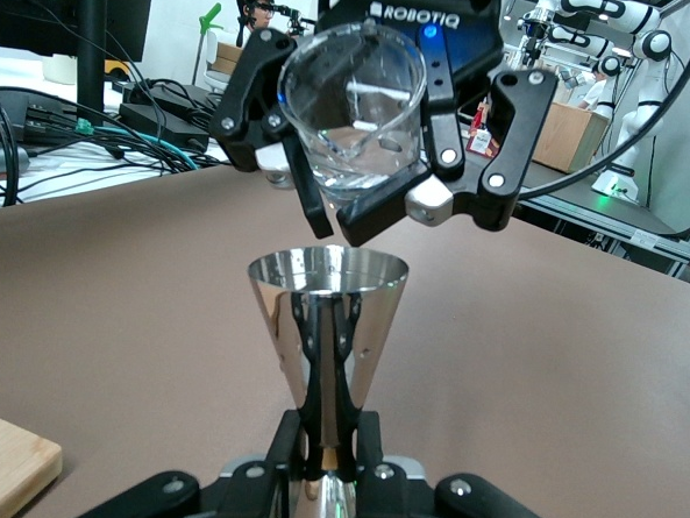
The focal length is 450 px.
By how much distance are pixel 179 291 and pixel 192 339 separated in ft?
0.243

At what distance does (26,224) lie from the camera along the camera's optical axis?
466 mm

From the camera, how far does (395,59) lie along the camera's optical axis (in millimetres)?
183

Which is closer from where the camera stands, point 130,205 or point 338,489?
point 338,489

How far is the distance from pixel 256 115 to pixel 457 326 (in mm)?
374

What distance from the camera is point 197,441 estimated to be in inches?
11.24

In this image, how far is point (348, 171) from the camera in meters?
0.189

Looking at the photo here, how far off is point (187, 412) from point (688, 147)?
2438mm

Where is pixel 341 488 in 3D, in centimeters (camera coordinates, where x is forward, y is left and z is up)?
(13.5, 0.1, -6.9)

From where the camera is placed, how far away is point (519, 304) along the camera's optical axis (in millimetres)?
632

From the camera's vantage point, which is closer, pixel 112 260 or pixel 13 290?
pixel 13 290

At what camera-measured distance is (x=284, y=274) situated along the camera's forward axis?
14.6 cm

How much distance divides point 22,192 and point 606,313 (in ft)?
2.681

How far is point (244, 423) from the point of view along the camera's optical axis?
30.9 cm

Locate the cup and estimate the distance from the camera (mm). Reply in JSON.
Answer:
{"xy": [355, 112], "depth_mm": 188}

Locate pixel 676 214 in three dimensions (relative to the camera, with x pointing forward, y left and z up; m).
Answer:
(1.782, -1.352, 0.180)

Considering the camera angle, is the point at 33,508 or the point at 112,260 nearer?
the point at 33,508

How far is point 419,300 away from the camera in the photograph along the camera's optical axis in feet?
1.813

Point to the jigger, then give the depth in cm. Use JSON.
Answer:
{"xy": [328, 320], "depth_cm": 11.5}
